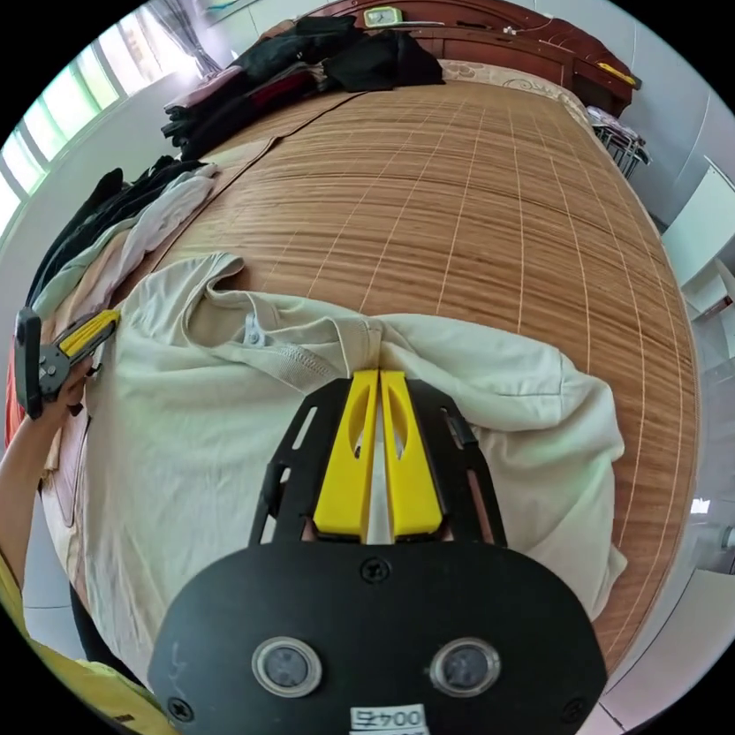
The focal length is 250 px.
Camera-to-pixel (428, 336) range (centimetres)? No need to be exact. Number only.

16

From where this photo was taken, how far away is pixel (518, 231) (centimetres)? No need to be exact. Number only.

20

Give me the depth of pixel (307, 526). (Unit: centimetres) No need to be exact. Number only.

6

